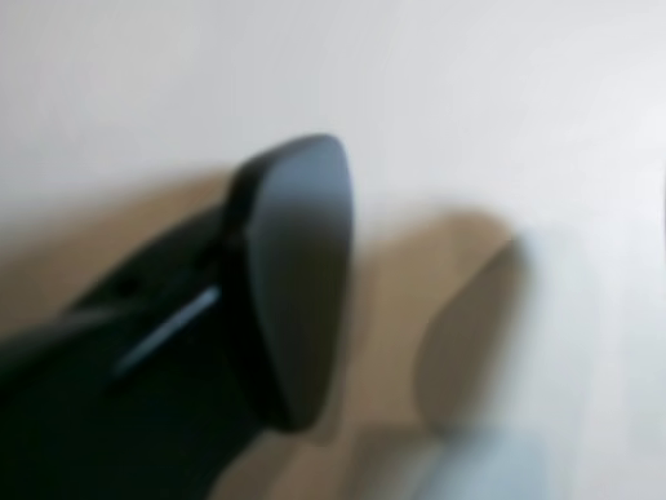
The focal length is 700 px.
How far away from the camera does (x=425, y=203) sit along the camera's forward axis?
6.06 inches

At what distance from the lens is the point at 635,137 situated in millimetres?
154

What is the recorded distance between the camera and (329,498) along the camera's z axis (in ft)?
0.496

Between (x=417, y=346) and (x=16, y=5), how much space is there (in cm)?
10.4

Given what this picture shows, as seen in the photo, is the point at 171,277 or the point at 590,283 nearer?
the point at 171,277

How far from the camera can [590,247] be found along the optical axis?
6.03 inches

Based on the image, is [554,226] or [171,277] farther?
[554,226]

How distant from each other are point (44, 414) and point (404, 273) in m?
0.093

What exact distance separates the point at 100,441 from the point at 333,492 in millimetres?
85

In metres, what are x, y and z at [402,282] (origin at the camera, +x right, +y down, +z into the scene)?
(0.015, 0.007, 0.153)

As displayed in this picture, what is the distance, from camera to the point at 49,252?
0.152 meters

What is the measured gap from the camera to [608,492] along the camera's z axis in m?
0.151

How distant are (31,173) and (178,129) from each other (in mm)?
27

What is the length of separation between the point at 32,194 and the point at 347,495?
8.5cm

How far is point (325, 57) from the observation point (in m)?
0.155

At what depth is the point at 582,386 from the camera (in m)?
0.152

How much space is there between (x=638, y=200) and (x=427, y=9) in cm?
6.6

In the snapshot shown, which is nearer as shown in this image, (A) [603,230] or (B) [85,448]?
(B) [85,448]

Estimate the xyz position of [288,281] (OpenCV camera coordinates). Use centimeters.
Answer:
(-0.5, 0.4, 9.5)

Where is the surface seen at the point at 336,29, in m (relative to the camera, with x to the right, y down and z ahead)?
(0.001, -0.048, 0.156)

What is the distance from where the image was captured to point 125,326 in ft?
0.257
